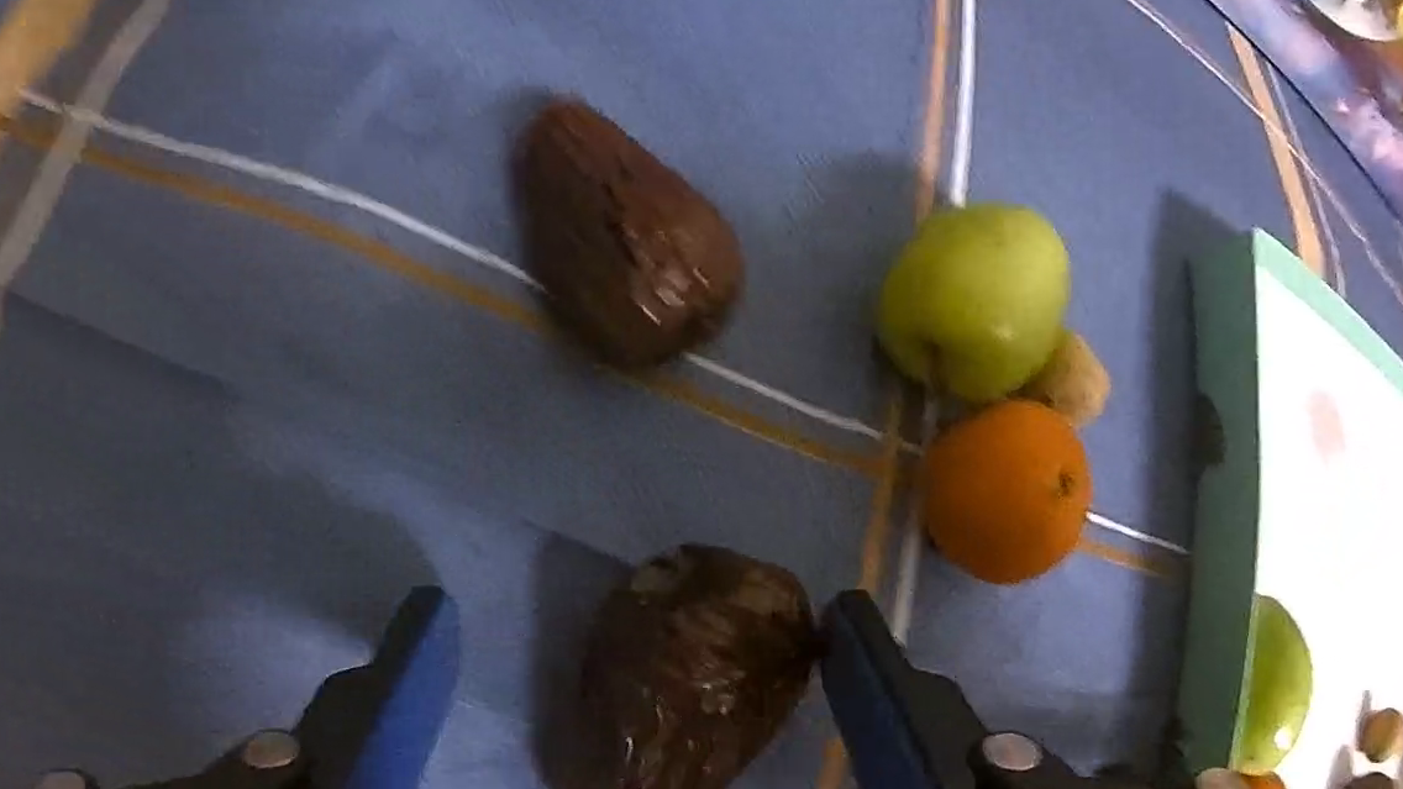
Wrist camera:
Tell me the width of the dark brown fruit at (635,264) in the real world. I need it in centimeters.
About 3.3 centimeters, judging by the image.
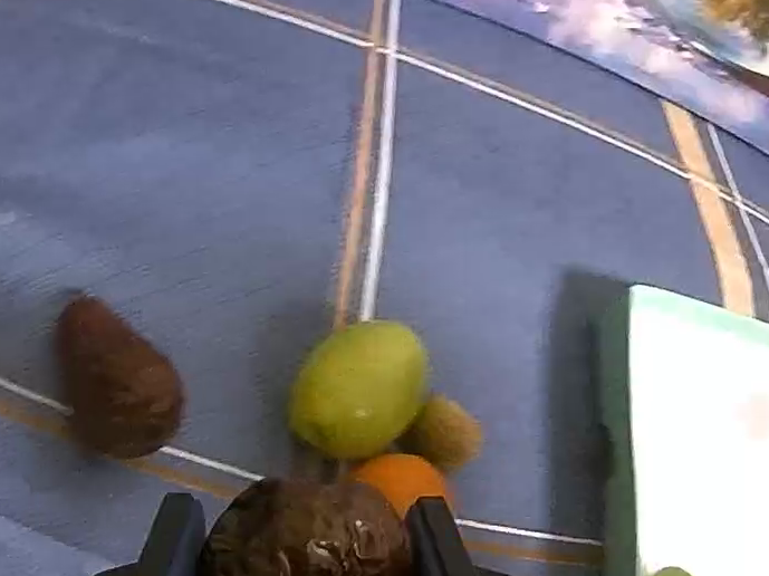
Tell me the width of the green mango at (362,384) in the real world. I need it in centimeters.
About 3.8 centimeters, judging by the image.
